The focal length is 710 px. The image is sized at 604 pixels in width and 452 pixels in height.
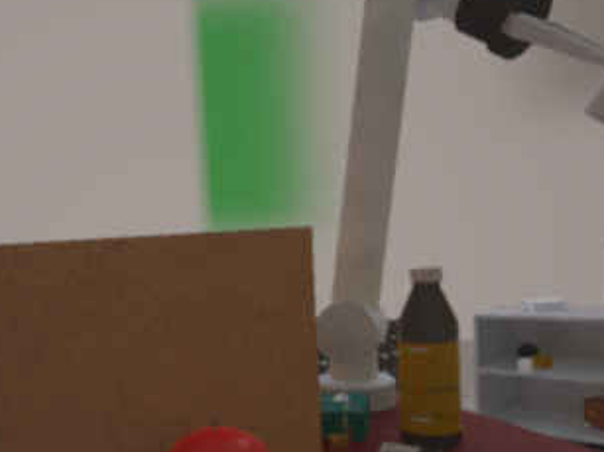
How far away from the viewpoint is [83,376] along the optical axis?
50.0cm

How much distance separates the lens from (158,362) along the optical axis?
535 mm

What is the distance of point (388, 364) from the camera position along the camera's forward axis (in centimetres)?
284.5

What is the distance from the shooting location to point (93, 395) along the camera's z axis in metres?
0.503

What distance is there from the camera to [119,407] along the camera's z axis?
51.5 centimetres

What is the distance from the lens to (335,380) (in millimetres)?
866

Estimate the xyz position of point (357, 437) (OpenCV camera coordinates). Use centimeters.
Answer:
(5.6, 21.6, 72.7)

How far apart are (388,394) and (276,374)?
0.956 feet

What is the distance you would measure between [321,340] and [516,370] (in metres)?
1.324

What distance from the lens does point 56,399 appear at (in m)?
0.487

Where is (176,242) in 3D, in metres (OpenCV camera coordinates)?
(-0.097, 0.014, 0.549)

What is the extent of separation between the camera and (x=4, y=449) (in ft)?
1.521

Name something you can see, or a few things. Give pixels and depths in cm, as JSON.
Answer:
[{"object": "bottle", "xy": [429, 366], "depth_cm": 69.8}]
